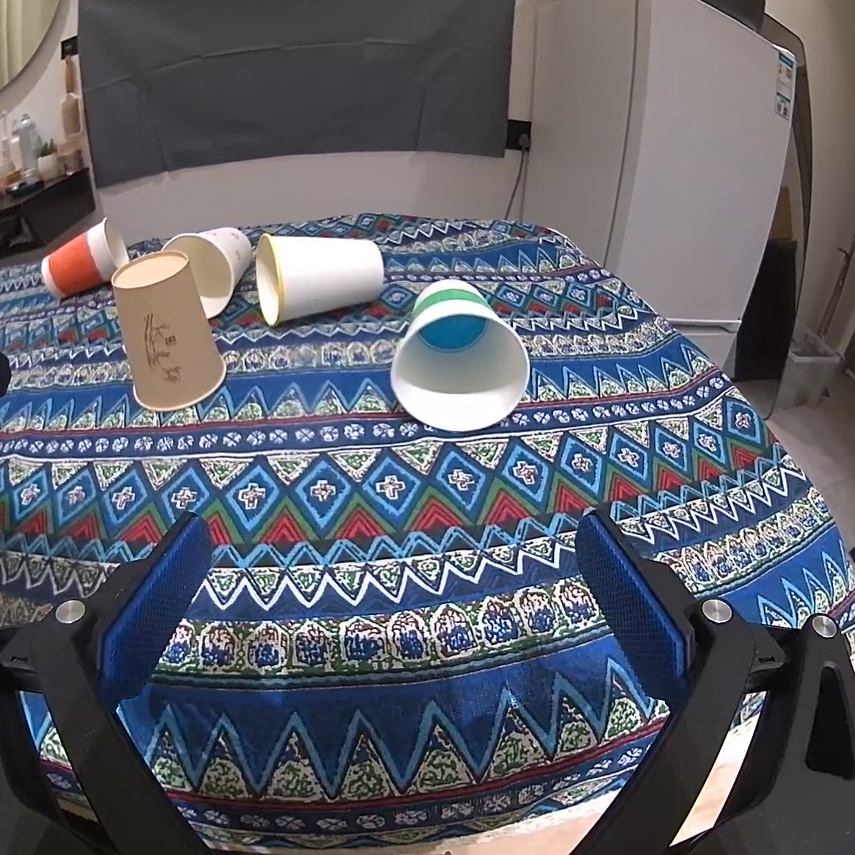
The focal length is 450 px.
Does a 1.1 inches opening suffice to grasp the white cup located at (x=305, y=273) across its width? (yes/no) No.
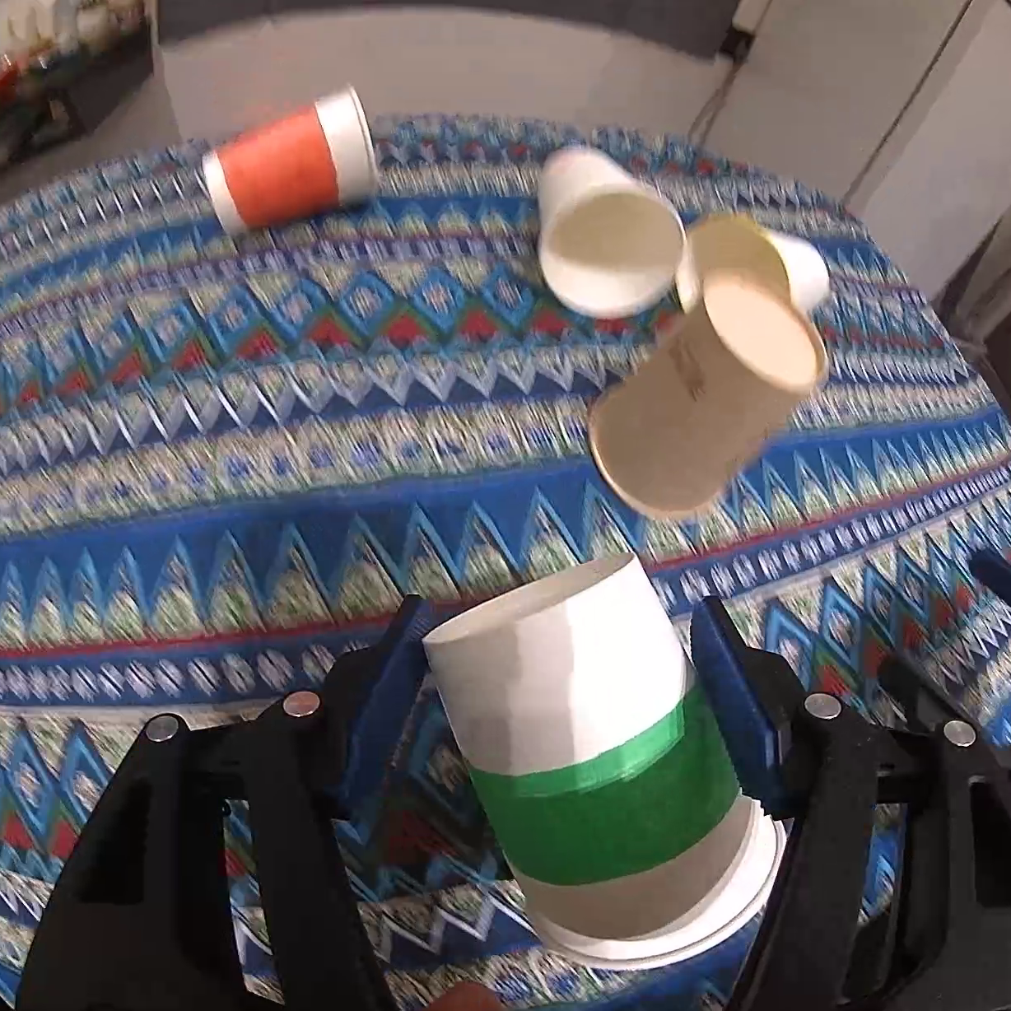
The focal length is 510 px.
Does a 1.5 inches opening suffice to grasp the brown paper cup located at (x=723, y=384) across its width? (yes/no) No.
